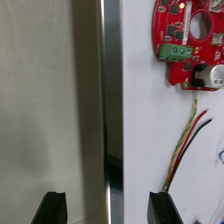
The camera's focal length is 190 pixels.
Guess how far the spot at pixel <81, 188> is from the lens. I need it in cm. I'd say 13.0 centimeters.
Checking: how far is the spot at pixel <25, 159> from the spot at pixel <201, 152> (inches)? Straight line: 6.3 inches.
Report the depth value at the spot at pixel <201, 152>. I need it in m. The camera is 0.186 meters from the spot at pixel <201, 152>.
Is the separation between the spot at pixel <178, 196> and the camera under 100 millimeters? no
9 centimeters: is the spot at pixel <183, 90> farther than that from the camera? yes
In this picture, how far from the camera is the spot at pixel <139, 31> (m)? Approximately 0.123 meters.
